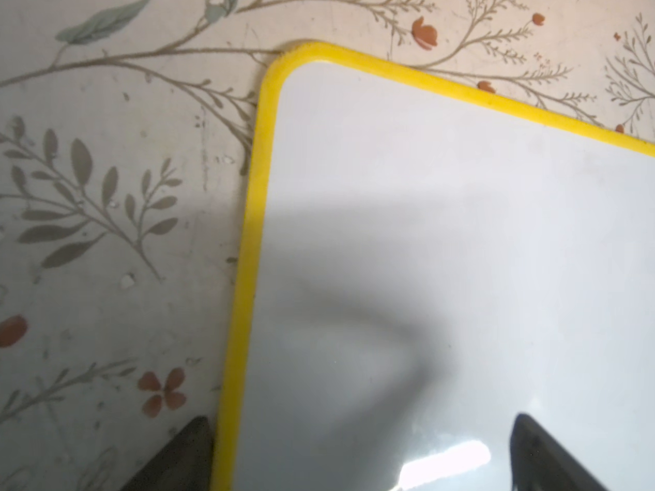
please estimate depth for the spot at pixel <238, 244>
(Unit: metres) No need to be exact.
Roughly 0.11 metres from the viewpoint.
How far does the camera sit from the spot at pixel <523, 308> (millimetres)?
124 millimetres or so.
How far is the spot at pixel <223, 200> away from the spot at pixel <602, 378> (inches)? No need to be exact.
My estimate is 6 inches.
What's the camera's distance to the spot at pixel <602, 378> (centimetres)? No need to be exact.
13 centimetres.
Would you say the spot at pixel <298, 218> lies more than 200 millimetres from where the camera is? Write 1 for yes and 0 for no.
0
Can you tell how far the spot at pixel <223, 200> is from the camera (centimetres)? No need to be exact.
Roughly 11 centimetres.
